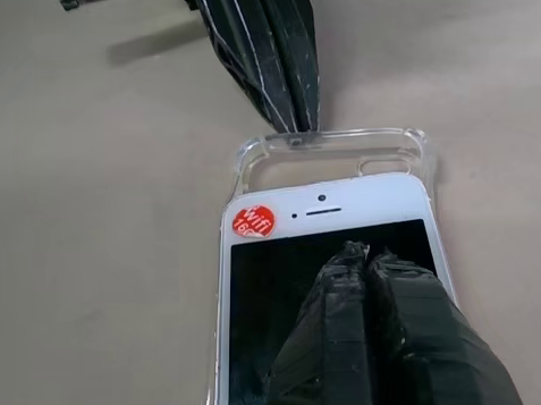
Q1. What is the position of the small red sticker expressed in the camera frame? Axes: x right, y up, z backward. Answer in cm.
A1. (-1.8, 0.5, -12.4)

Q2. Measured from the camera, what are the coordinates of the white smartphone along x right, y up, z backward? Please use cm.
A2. (-1.0, 0.1, -12.2)

